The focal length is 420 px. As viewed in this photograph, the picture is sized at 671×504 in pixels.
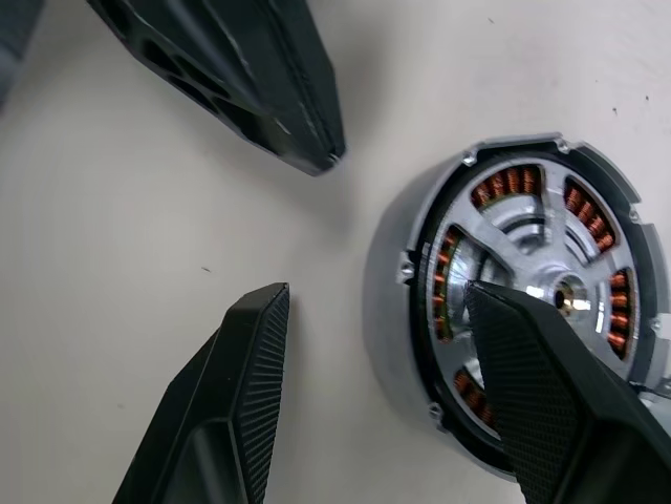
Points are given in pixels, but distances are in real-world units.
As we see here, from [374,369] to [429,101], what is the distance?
92 mm

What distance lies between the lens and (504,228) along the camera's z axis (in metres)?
0.113

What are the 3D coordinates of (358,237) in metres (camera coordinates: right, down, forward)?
(0.008, -0.004, 0.124)

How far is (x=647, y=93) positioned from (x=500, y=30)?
0.280 ft

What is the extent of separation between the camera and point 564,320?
74 mm

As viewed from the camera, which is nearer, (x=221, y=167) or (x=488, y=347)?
(x=488, y=347)

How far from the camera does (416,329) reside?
0.345ft

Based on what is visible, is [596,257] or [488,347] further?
[596,257]

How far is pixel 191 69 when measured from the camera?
7.7 centimetres

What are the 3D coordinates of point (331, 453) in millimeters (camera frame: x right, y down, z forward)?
(0, 55, 113)

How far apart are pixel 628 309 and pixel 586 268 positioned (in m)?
0.021

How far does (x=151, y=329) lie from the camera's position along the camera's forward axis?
105 millimetres

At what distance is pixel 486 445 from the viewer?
3.99 inches

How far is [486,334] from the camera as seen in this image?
89mm

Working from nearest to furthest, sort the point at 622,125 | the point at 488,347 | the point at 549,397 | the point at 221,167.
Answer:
1. the point at 549,397
2. the point at 488,347
3. the point at 221,167
4. the point at 622,125

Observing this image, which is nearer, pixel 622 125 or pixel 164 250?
pixel 164 250

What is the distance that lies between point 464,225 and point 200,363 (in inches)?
2.84

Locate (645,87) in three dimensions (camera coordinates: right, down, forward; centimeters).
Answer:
(14.5, -7.6, 19.1)

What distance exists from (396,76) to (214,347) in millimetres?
112

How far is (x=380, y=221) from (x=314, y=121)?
0.173 ft

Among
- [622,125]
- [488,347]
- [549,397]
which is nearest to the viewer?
[549,397]

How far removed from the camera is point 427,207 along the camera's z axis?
10.5 centimetres

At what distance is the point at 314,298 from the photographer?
118 millimetres
